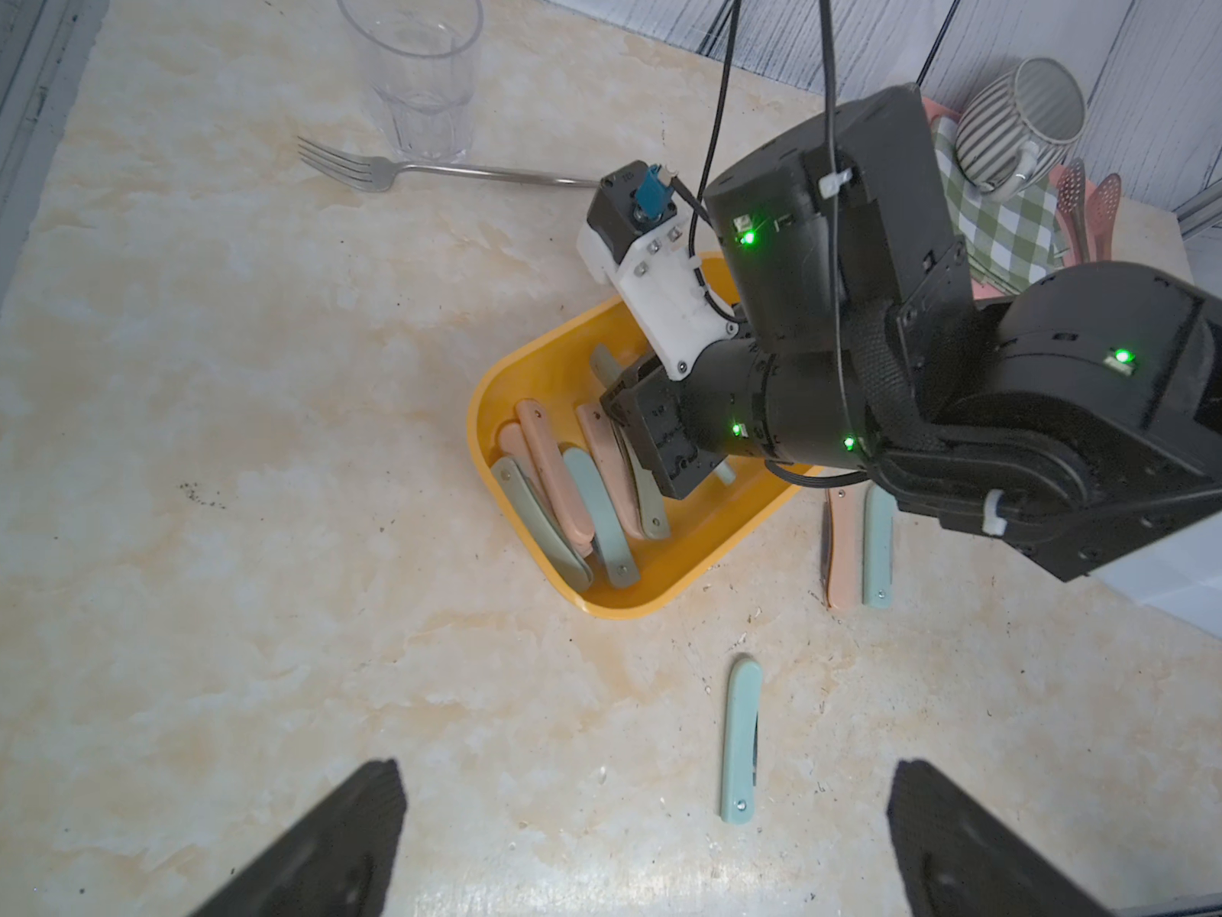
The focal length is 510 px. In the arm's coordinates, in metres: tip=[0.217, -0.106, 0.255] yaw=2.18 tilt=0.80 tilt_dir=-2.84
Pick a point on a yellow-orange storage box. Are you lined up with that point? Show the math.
Yellow-orange storage box: at (673, 583)
Going straight down, the gripper lands at: (510, 676)
Error right in the image ~ 0.082 m
Error up in the image ~ 0.049 m
Image right, in the arm's axes = (cos(yaw), sin(yaw)) = (cos(2.18), sin(2.18)) = (-0.572, 0.820)
Image up, in the arm's axes = (-sin(yaw), cos(yaw)) = (-0.820, -0.572)
Move = error right * image right + error up * image up = 0.082 * (-0.572, 0.820) + 0.049 * (-0.820, -0.572) = (-0.087, 0.039) m
Goal = tip + move = (0.217, -0.106) + (-0.087, 0.039) = (0.130, -0.067) m
Distance to move = sqrt((-0.087)**2 + 0.039**2) = 0.095 m
Lined up (within 0.02 m)? 0.095 >= 0.02, so no
